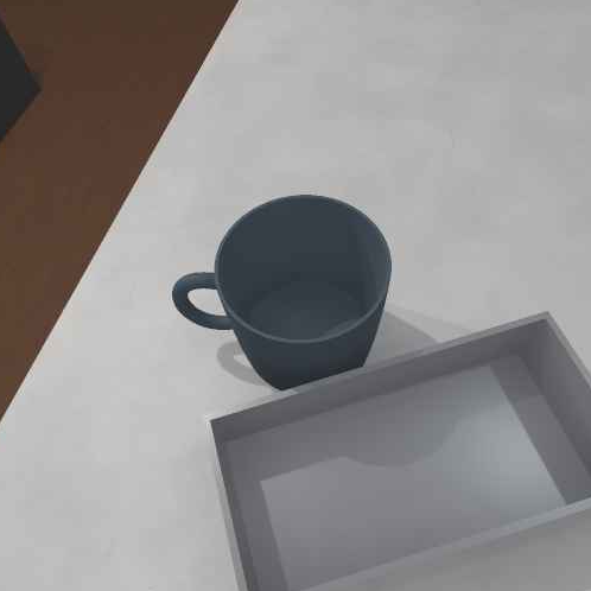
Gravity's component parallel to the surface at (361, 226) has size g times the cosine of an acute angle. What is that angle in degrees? 1
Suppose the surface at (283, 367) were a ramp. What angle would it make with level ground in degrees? 88
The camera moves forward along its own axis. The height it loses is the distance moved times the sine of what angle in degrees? 60
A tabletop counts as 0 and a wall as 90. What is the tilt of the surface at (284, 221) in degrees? 89
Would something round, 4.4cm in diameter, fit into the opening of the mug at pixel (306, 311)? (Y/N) Y
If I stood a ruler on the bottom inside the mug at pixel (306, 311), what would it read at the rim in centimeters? 9.0
